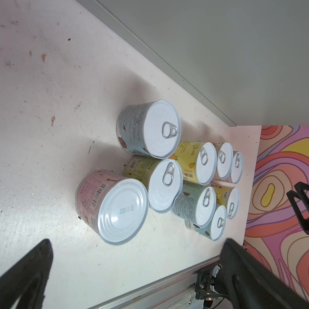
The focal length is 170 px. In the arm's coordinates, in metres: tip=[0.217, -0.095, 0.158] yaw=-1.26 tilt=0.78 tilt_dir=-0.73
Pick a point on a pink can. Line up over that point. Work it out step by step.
Pink can: at (118, 211)
Where the gripper would land: (52, 186)
Gap right in the picture ≈ 0.053 m
Gap up in the picture ≈ -0.024 m
Picture right, in the arm's axes = (cos(yaw), sin(yaw)) = (cos(-1.26), sin(-1.26)) = (0.306, -0.952)
Picture up, in the arm's axes = (-sin(yaw), cos(yaw)) = (0.952, 0.306)
Move = gap right · picture right + gap up · picture up = 0.053 · (0.306, -0.952) + (-0.024) · (0.952, 0.306) = (-0.007, -0.058) m
New position = tip + move = (0.217, -0.095) + (-0.007, -0.058) = (0.210, -0.153) m
Length of the move = √((-0.007)² + (-0.058)²) = 0.058 m
Lined up before the move (within 0.02 m)? 0.058 ≥ 0.02, so no
